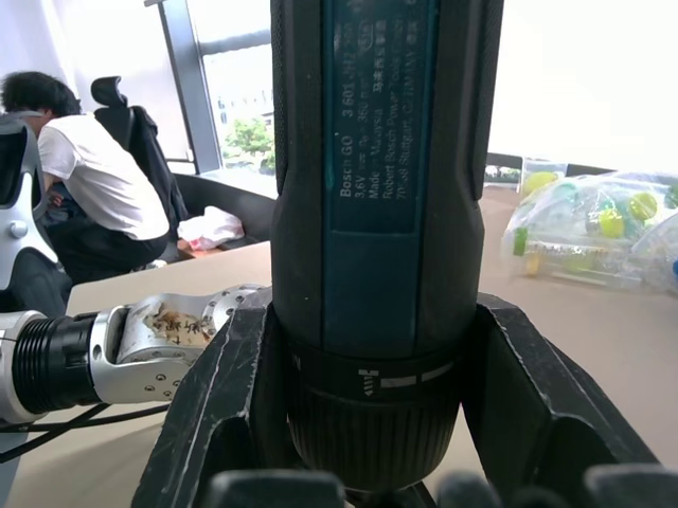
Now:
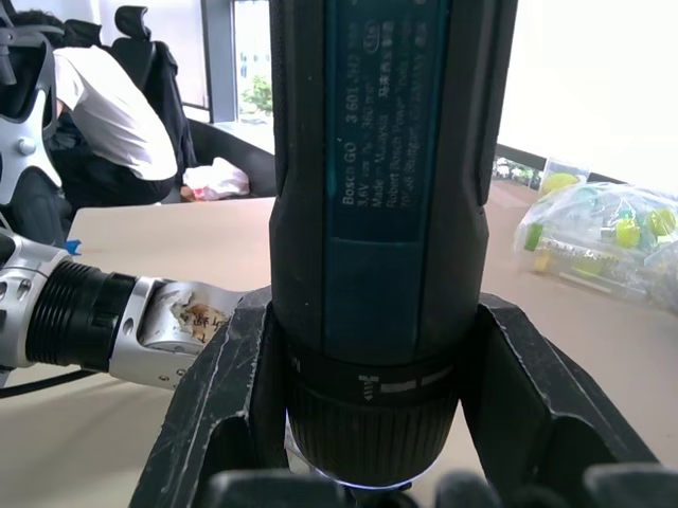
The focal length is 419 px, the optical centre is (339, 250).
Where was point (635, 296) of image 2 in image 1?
[630, 285]
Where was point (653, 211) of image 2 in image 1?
[631, 197]
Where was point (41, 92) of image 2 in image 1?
[27, 175]
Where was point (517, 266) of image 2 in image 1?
[508, 272]
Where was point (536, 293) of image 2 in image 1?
[532, 298]
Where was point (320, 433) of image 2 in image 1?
on the gripper
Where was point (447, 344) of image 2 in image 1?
on the gripper
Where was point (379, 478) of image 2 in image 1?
on the gripper
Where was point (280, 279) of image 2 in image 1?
on the gripper
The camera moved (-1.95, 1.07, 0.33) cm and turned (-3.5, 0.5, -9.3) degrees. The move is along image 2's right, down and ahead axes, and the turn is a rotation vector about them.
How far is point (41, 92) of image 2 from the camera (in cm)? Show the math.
In image 1: (27, 175)
Lens distortion: small
With the camera's turn undone = (27, 175) rotated by (3.5, -0.5, 9.3) degrees = (35, 97)
Disparity in x = 35 - 41 = -6 px, too small to triangulate
Estimated depth: about 113.5 cm
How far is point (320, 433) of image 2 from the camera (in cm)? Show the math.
In image 1: it moves with the camera, so can't triangulate
Estimated depth: about 7.9 cm
